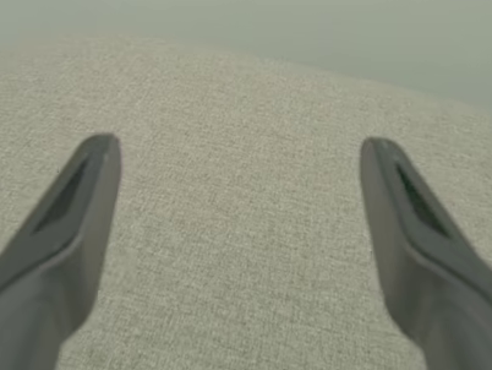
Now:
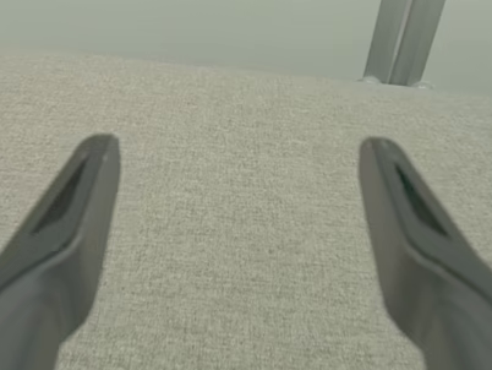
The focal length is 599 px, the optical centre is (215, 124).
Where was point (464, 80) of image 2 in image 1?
out of view
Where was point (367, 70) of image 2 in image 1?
out of view
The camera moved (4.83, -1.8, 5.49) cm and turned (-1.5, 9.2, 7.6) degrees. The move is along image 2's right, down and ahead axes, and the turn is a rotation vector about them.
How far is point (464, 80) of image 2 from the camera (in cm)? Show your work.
In image 1: out of view, so can't triangulate
Estimated depth ≈ 77.5 cm
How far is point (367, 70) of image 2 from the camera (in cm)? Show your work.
In image 1: out of view, so can't triangulate
Estimated depth ≈ 77.5 cm
